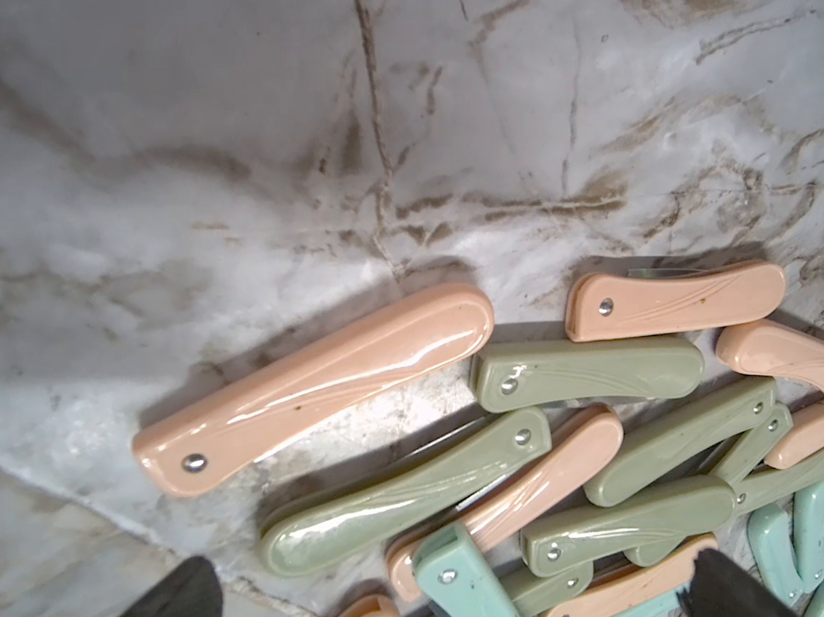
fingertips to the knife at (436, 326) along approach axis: 5.6 centimetres.
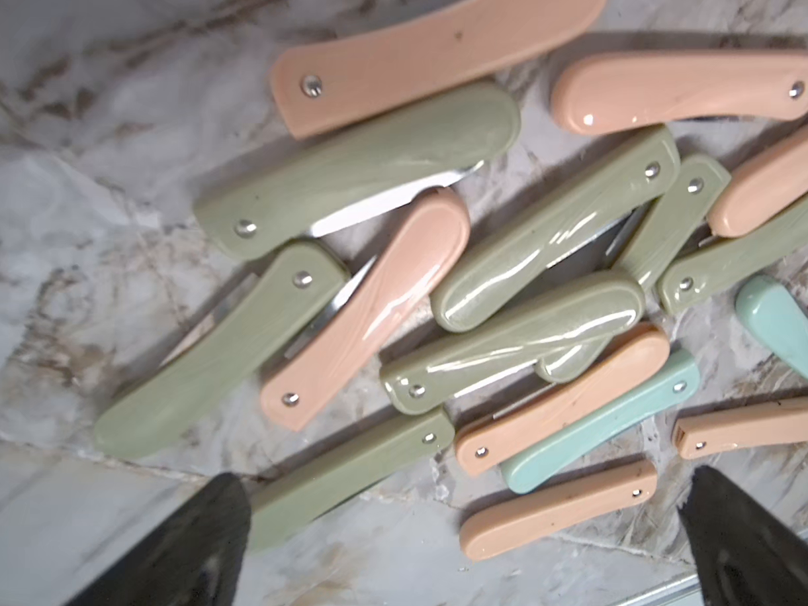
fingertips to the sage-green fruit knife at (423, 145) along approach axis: 6.7 centimetres.
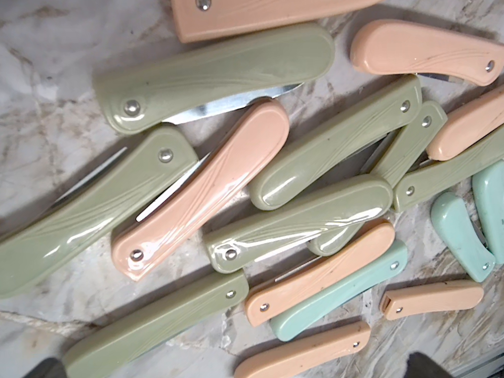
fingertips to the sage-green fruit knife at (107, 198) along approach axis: 5.5 centimetres.
